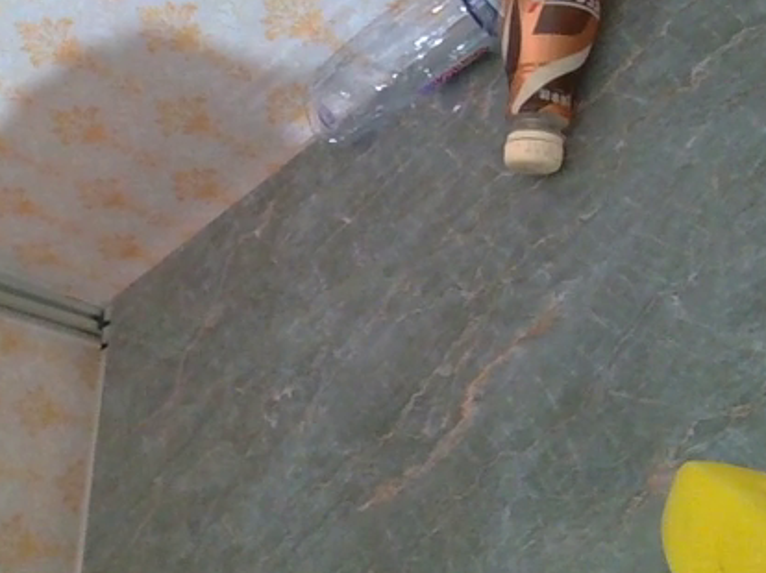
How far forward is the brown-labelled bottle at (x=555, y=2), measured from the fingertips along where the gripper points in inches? 13.9 in
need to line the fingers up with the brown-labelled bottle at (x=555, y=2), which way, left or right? right
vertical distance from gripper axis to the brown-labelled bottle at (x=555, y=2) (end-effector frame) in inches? 0.3 in up
